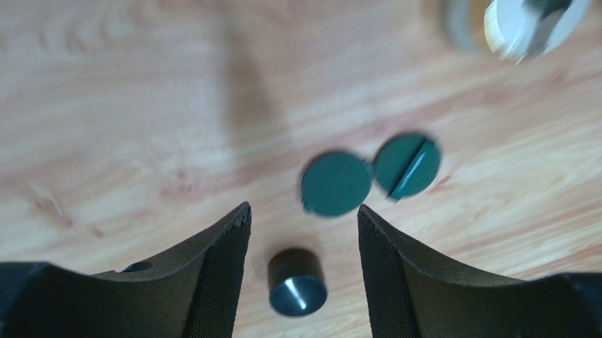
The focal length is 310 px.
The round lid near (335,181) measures 5.2 centimeters across.
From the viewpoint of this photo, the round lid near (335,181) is 22.1 centimeters away.
